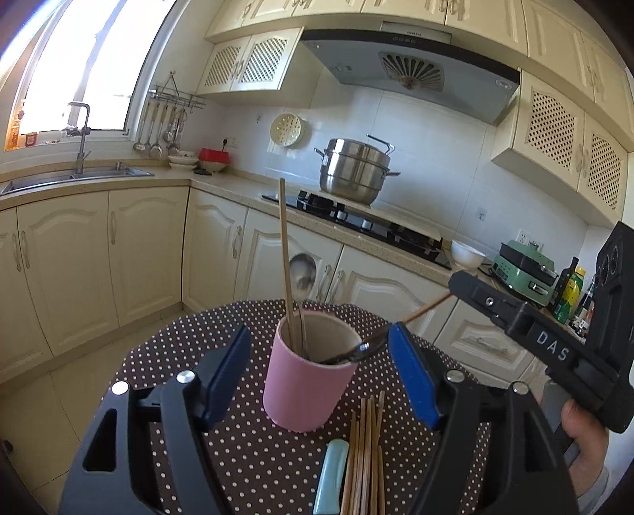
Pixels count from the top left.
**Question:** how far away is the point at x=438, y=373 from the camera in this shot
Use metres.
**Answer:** 0.076 metres.

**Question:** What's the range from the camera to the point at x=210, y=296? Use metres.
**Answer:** 1.124 metres.

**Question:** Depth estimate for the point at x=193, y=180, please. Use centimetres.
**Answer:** 99.1 centimetres.

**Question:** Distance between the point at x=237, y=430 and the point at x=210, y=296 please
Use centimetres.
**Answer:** 104.0 centimetres.

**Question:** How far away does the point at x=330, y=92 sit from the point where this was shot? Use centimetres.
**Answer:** 117.9 centimetres.

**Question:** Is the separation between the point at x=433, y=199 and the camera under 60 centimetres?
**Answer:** No.

